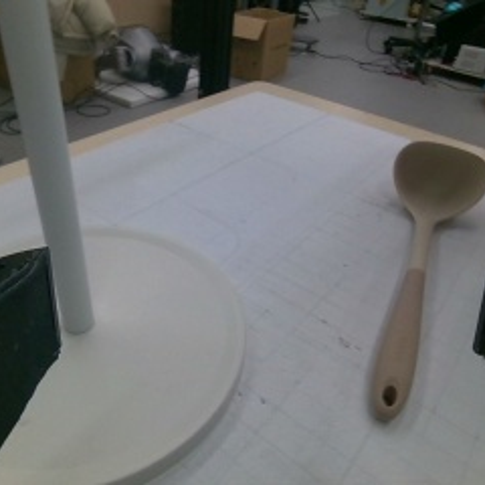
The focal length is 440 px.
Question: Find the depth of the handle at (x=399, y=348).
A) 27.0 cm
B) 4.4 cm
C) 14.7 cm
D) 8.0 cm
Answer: A

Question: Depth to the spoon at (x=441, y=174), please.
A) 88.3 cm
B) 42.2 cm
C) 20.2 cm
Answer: B

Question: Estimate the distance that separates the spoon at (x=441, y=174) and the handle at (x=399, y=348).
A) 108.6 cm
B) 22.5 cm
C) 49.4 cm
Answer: B

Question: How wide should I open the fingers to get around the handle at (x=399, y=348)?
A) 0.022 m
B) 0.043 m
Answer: A

